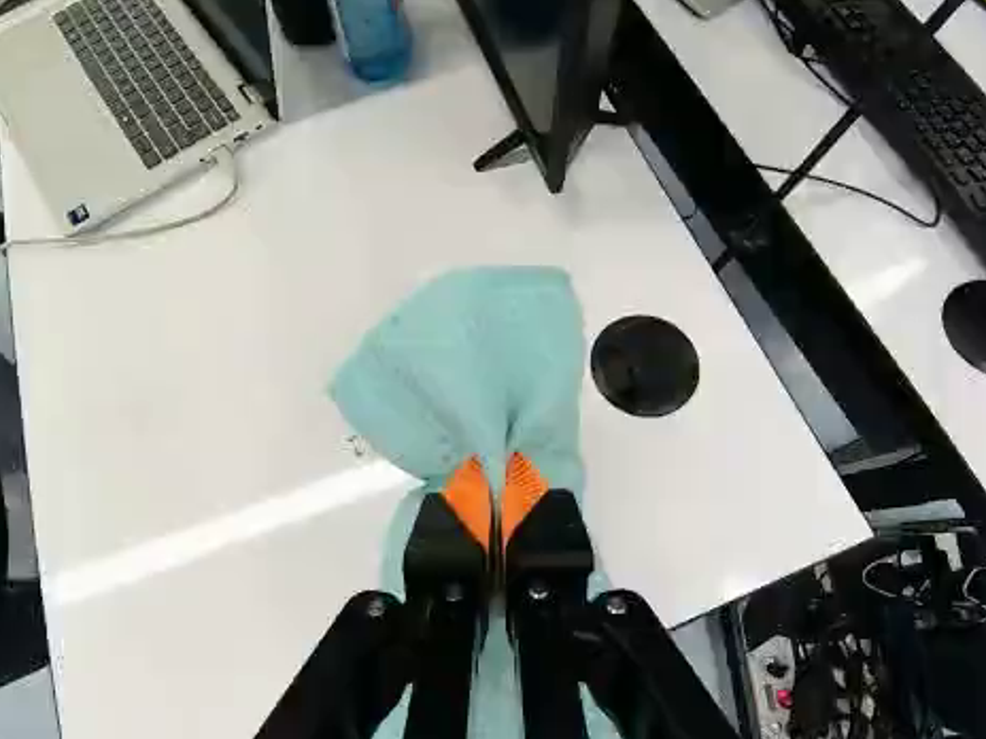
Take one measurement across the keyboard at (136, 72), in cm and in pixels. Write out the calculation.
Real span ≈ 10.2 cm
Edges: (99, 96), (184, 42)
Span in the image = √((184 − 99)² + (96 − 42)²) = 101 px
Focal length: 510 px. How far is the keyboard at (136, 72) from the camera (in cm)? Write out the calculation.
Depth = focal length × real span ÷ span in the image = 510 × 10.2 ÷ 101 = 51.5 cm
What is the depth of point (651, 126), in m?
0.520
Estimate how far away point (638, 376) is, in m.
0.419
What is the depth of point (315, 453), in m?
0.408
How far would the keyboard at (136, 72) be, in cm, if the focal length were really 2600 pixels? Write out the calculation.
Depth = focal length × real span ÷ span in the image = 2600 × 10.2 ÷ 101 = 262.6 cm
